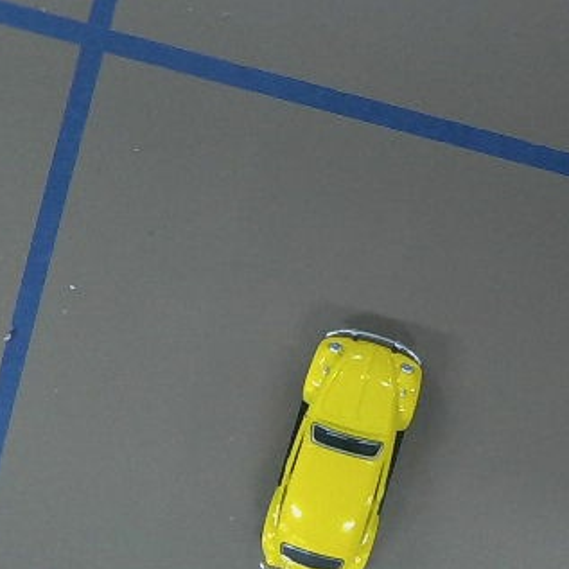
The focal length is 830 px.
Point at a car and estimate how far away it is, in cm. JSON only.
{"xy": [363, 377], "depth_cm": 34.9}
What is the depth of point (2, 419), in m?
0.374
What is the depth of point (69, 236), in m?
0.370
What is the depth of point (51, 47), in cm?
36.6
